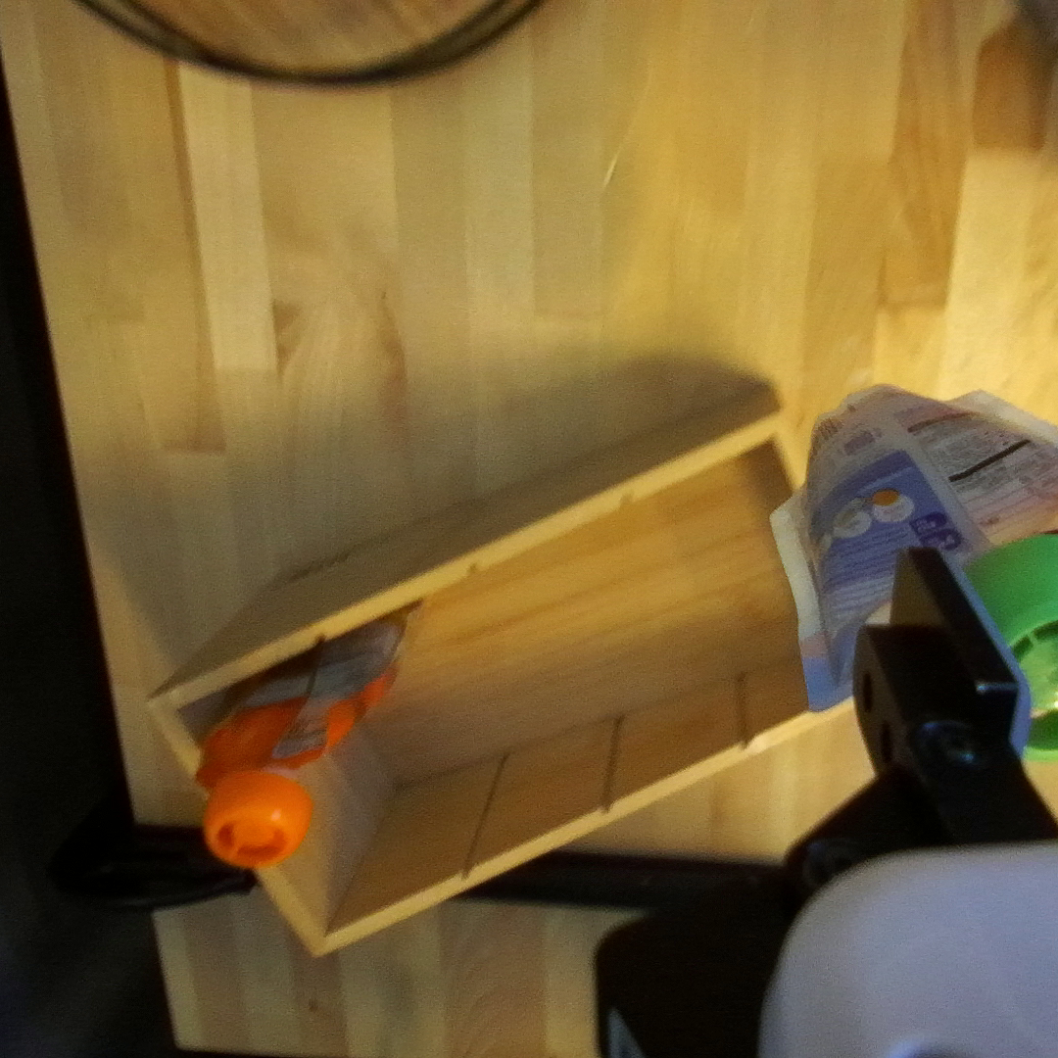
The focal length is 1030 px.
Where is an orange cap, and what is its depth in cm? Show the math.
Position in the image: (259, 809)
Edge pixels: (207, 808), (306, 831)
Size in pixels = sqrt((306 - 207)^2 + (831 - 808)^2) = 102 px
True size ≈ 3.1 cm
Distance = focal length * true size / size in pixels = 1030 * 3.1 / 102 = 31.3 cm
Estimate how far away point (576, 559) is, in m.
0.460
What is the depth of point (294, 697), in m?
0.387
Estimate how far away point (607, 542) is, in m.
0.456
